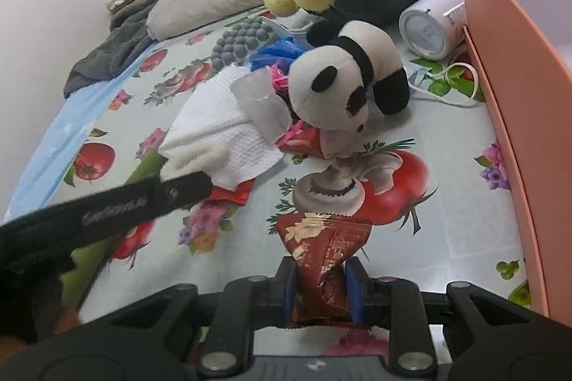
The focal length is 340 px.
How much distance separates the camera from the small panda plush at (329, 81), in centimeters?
~20.2 cm
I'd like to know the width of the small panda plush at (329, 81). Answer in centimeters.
~6.1 cm
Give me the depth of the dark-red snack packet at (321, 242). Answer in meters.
~0.157 m
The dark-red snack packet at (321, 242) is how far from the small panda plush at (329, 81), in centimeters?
~10.2 cm
